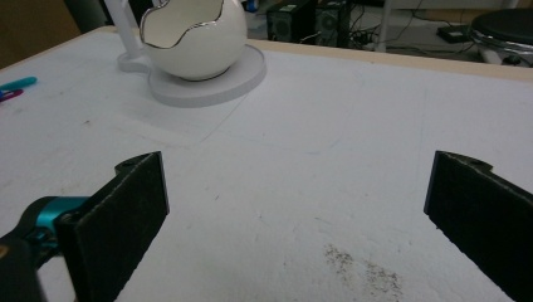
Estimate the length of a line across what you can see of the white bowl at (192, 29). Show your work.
True size ≈ 12.9 cm
Edges: (142, 40), (245, 40)
Size in pixels = 245 - 142 = 103 px
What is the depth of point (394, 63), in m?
0.38
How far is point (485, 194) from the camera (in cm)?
7.1
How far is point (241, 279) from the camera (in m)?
0.18
